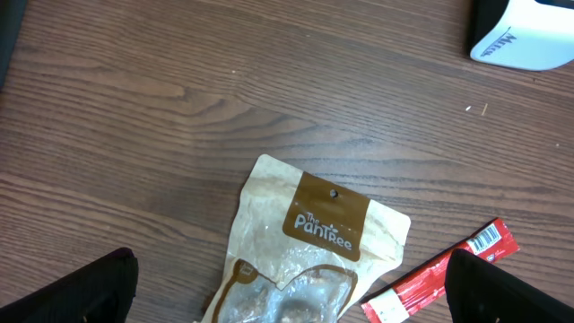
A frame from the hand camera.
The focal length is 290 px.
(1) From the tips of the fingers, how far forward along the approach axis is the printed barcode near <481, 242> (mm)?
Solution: 142 millimeters.
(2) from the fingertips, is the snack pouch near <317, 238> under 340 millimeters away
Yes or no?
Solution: Yes
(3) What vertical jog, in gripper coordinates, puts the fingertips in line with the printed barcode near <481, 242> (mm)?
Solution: Down: 116 millimeters.
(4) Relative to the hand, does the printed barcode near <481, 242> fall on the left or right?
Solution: Right.
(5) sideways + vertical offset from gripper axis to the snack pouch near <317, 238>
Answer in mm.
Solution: Right: 25 millimeters, down: 91 millimeters.
